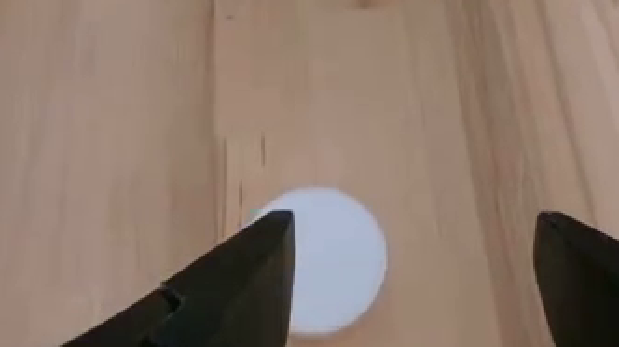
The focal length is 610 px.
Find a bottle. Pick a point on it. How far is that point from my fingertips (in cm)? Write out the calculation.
Where the fingertips would meet: at (423, 236), depth: about 10.9 cm
Bottle: at (323, 258), depth: about 18.4 cm
Forward = object depth - fingertip depth = 18.4 - 10.9 = 7.5 cm
Right of the fingertips: about -2.3 cm
Down from the fingertips: about 1.9 cm
Distance = sqrt(forward^2 + right^2 + down^2) = sqrt(7.5^2 + (-2.3)^2 + 1.9^2) = 8.1 cm
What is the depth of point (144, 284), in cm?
24.0
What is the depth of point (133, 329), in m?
0.07
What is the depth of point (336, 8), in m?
0.30
